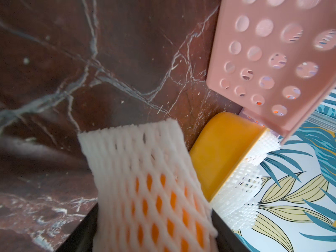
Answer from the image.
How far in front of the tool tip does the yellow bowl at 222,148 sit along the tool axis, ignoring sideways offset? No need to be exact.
Approximately 9 cm.
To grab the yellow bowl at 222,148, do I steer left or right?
Right.
